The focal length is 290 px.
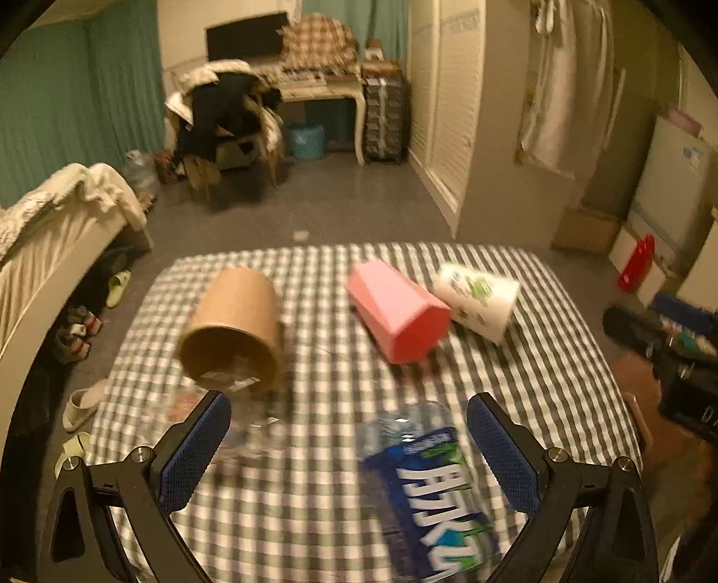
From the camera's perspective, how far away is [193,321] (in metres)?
0.182

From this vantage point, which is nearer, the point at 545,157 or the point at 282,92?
the point at 545,157

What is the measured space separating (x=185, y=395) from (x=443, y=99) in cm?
183.2

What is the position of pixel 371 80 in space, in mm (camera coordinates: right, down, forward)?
(105, -1556, 1690)

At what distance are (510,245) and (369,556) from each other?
59.39 inches

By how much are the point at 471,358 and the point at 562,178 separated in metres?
1.349

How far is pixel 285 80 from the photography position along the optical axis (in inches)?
67.71

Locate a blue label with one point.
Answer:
(424, 497)

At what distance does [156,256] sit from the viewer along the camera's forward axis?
1263 millimetres

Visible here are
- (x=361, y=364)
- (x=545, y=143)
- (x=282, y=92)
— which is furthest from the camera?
(x=282, y=92)

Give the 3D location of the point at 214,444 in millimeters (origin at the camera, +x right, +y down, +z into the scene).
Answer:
(-51, 54, 82)

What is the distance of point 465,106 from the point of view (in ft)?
3.664

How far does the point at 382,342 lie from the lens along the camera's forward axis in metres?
0.240

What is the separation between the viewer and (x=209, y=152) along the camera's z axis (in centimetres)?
130.1

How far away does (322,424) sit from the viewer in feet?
0.689

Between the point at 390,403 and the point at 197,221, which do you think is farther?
the point at 197,221

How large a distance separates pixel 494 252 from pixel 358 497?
14.37 inches

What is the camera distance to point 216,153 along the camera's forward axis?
1392 mm
